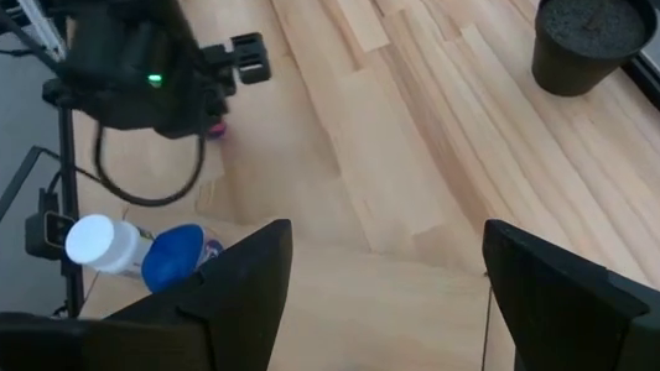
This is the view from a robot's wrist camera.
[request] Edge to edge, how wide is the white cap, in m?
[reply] about 0.046 m
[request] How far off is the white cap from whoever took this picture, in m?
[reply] about 0.342 m
